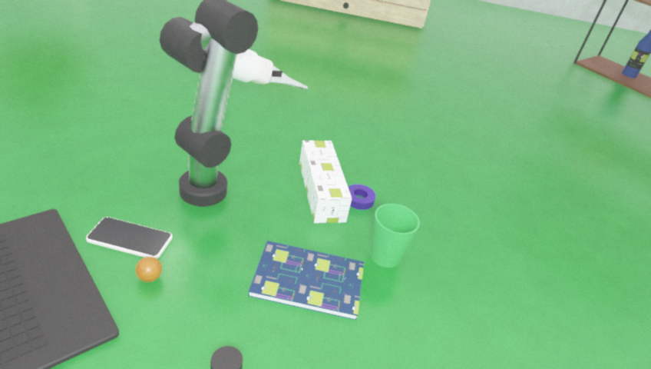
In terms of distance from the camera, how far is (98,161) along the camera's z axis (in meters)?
1.057

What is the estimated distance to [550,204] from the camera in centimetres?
118.8

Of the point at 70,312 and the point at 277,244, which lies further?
the point at 277,244

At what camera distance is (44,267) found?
0.796m

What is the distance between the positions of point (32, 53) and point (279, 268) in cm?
109.5

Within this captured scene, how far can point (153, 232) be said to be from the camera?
0.900m

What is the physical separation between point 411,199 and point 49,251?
74.7 centimetres

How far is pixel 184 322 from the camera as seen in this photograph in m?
0.766

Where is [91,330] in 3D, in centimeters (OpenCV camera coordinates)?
(-35.3, 22.0, 71.8)

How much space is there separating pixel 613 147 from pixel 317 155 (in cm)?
100.7

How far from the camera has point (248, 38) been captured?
2.763 feet

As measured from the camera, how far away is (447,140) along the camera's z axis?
4.488 ft

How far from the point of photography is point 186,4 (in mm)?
1931

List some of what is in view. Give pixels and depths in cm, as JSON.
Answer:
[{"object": "box", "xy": [324, 182], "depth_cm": 100.5}, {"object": "book", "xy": [308, 280], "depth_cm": 86.0}, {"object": "phone", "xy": [129, 237], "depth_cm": 88.0}]

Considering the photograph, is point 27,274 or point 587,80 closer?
point 27,274

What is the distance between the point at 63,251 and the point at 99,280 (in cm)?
9.0

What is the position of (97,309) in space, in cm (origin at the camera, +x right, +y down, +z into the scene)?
(-35.8, 19.6, 74.7)

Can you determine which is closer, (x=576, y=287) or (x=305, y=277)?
(x=305, y=277)
